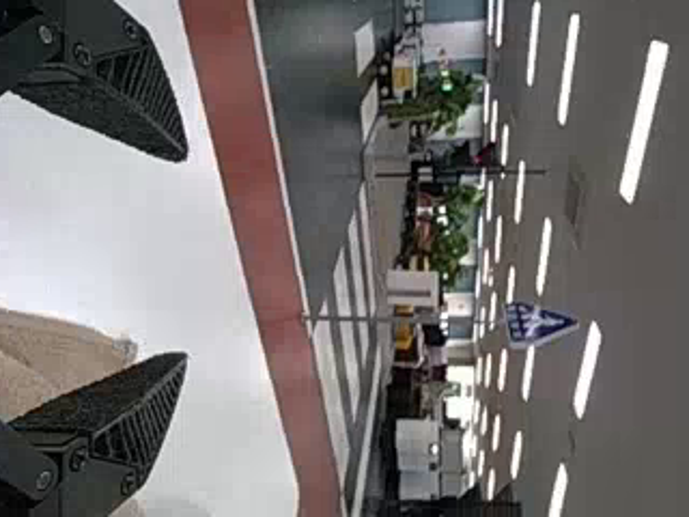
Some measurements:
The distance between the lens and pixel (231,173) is 2.5 m.
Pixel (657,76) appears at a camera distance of 3.3 m.
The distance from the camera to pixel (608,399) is 4.4 m.
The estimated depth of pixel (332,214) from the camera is 4.8 m.
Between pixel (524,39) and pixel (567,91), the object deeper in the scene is pixel (524,39).
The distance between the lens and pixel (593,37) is 4.7 m.
